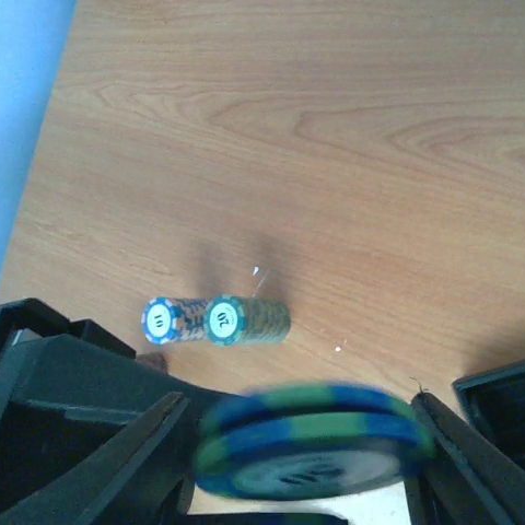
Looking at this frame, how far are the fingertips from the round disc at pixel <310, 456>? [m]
0.024 m from the fingertips.
